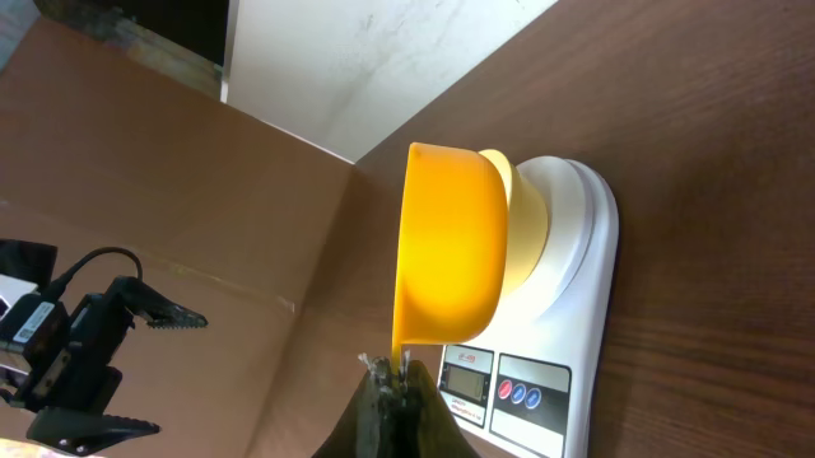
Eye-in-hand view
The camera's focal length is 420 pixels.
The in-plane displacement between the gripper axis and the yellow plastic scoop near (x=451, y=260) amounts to 1 cm to the right and 2 cm up.
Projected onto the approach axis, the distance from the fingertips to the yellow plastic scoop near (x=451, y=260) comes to 2 cm.
